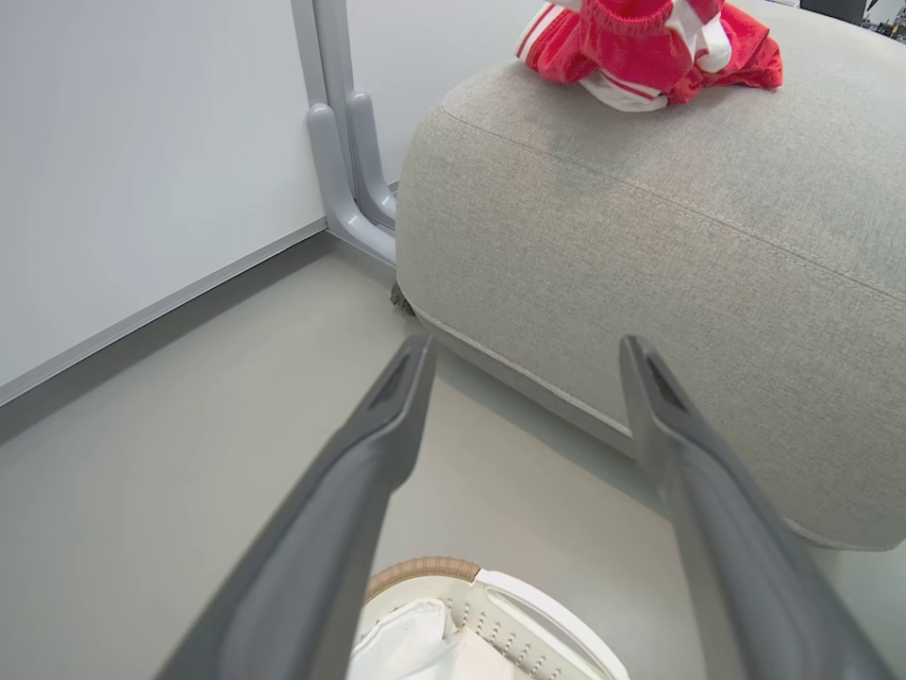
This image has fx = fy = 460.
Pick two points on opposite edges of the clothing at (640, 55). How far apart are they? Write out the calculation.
Real size: about 24.3 cm
Edges: (517, 55), (780, 55)
Apparent size = 780 - 517 = 263 px
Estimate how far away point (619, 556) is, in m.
0.47
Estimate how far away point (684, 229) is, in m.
0.33
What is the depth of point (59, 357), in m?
0.46
